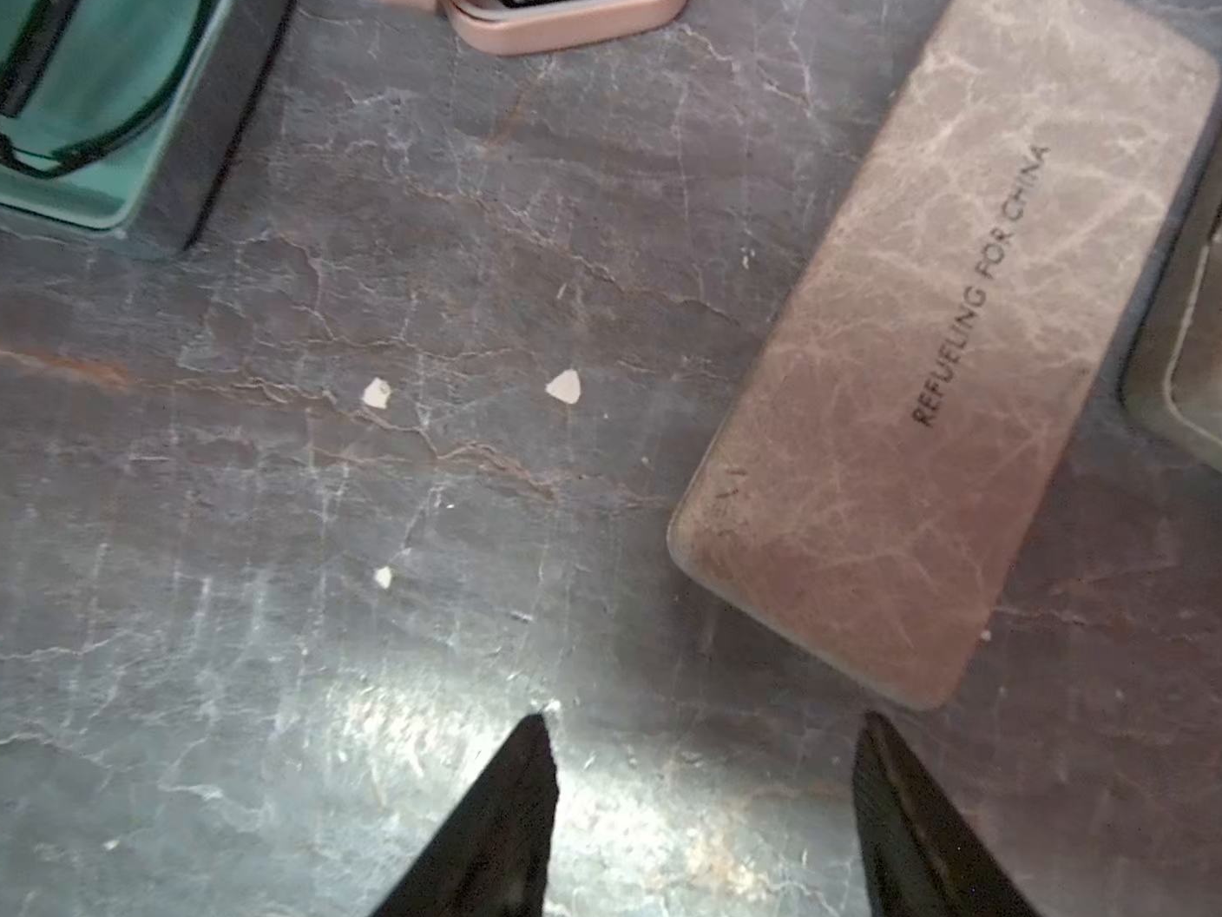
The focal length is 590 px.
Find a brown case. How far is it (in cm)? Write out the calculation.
Location: (870, 484)
Edges: (794, 640), (1128, 7)
Size in the image = √((1128 - 794)² + (640 - 7)²) = 716 px
True size ≈ 15.6 cm
Depth = focal length · true size / size in the image = 590 · 15.6 / 716 = 12.9 cm
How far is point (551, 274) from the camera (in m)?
0.158
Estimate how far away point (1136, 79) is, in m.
0.135
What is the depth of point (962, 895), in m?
0.064
